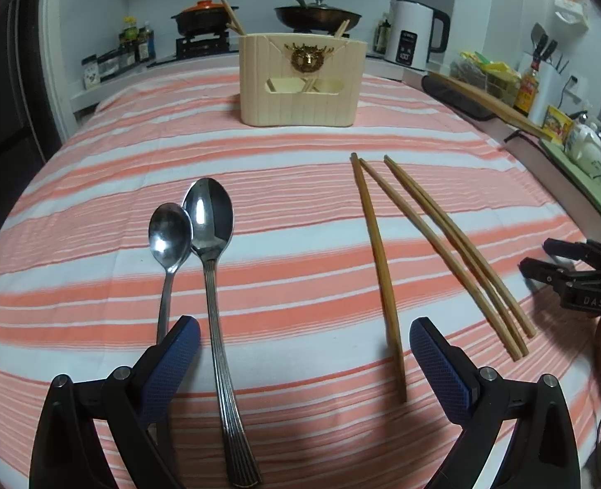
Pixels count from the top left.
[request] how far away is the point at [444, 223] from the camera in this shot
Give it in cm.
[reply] 19.7 cm
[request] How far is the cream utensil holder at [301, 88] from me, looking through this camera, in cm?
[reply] 27.4 cm
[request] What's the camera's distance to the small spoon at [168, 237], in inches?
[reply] 6.1 in
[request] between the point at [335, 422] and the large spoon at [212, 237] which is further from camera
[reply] the large spoon at [212, 237]
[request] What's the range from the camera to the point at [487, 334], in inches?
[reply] 5.1 in
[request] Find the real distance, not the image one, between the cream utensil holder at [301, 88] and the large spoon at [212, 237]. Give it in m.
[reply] 0.226 m
